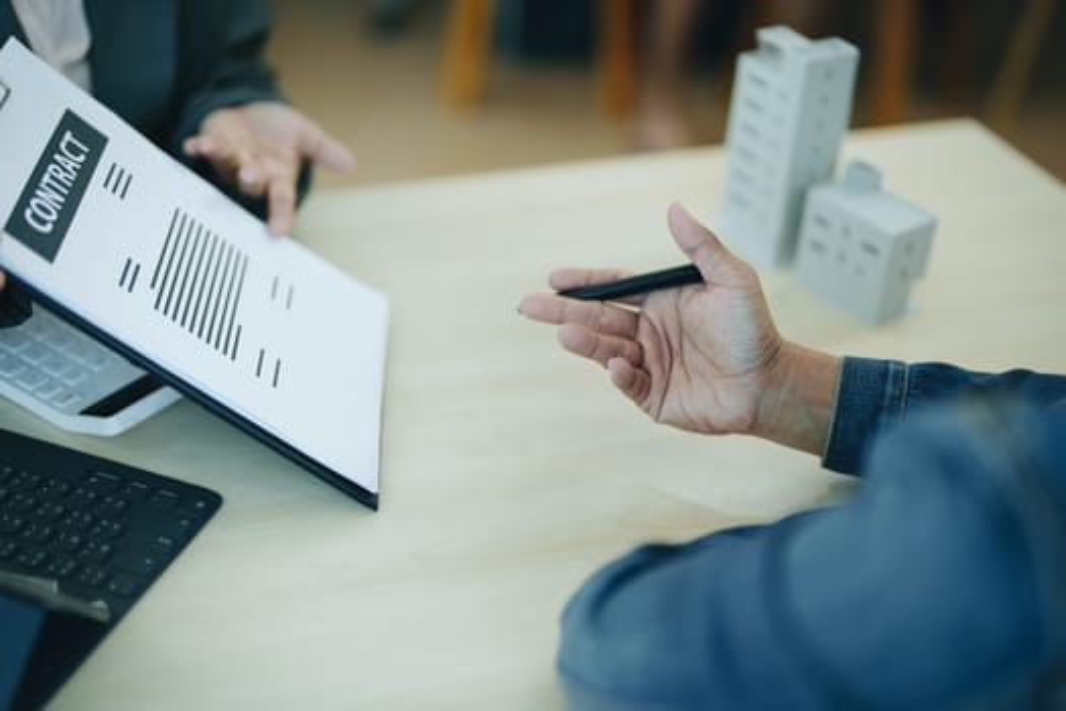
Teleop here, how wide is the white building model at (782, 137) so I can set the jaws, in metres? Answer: 0.09 metres
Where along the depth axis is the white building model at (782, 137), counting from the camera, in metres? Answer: 1.34 metres
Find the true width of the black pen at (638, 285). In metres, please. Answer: 0.01 metres
